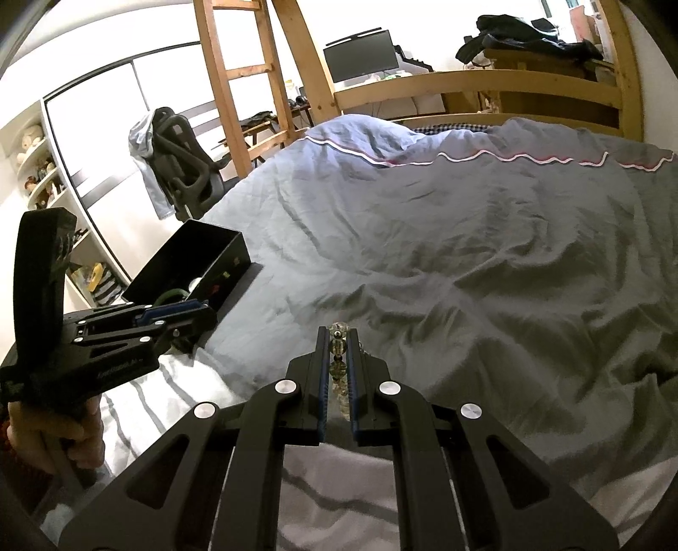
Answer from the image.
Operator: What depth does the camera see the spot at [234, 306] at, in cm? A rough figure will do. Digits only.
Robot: 32
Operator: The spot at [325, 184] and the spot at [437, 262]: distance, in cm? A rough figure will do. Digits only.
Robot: 28
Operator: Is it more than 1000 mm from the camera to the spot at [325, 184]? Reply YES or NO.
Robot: NO
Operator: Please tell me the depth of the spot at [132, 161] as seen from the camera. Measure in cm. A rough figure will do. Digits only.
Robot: 146
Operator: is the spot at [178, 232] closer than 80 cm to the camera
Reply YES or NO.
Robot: YES
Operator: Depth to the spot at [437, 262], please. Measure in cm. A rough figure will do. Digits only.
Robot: 27
